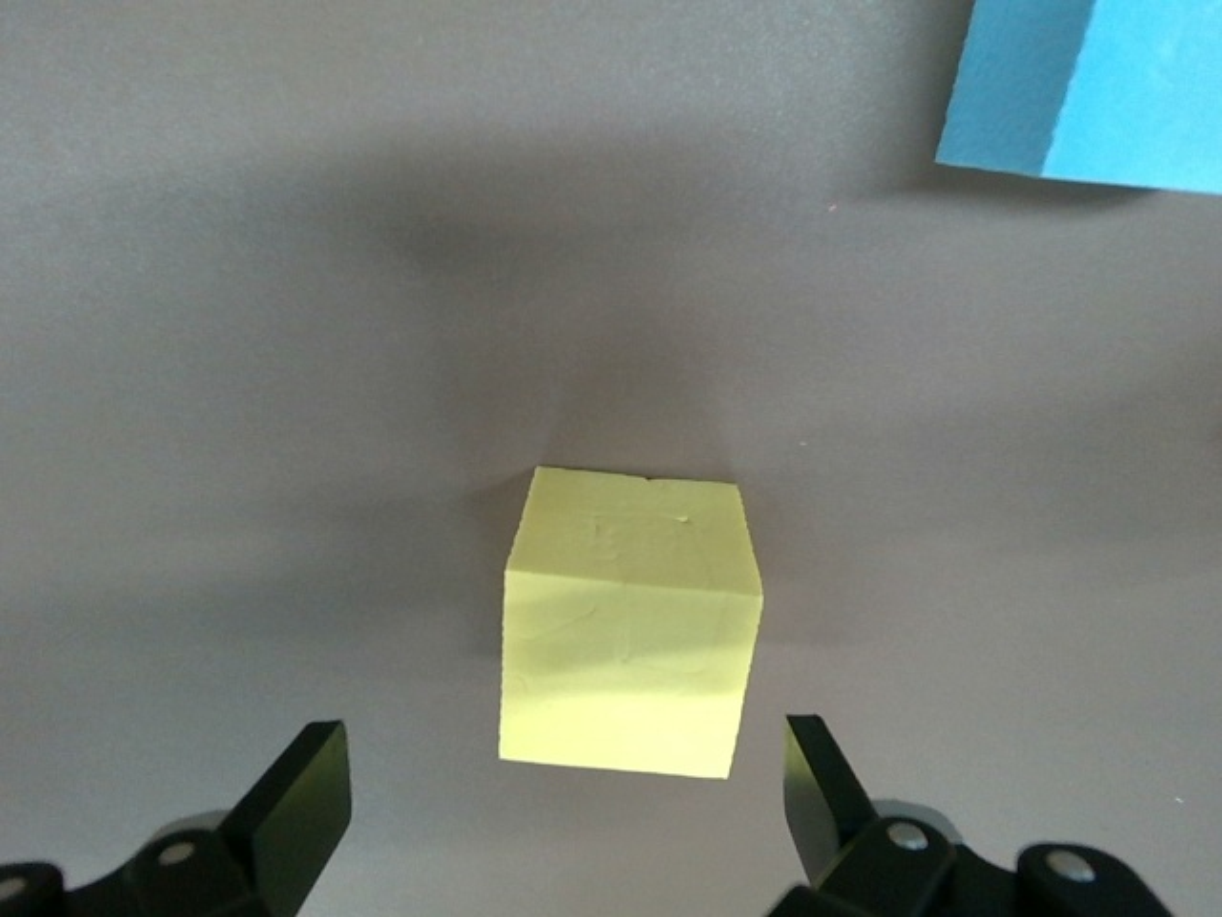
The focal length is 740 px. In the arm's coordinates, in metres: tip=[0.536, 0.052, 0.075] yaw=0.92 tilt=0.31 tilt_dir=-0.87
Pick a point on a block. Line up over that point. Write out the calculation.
Block: at (634, 597)
Where the gripper would land: (577, 663)
Offset right in the image ≈ 0.014 m
Offset up in the image ≈ 0.020 m
Image right, in the arm's axes = (cos(yaw), sin(yaw)) = (cos(0.92), sin(0.92)) = (0.606, 0.796)
Image up, in the arm's axes = (-sin(yaw), cos(yaw)) = (-0.796, 0.606)
Move = offset right * image right + offset up * image up = 0.014 * (0.606, 0.796) + 0.020 * (-0.796, 0.606) = (-0.007, 0.023) m
Goal = tip + move = (0.536, 0.052) + (-0.007, 0.023) = (0.529, 0.075) m
Length of the move = sqrt((-0.007)^2 + 0.023^2) = 0.024 m
Lined up before moving (within 0.02 m)? 0.024 >= 0.02, so no
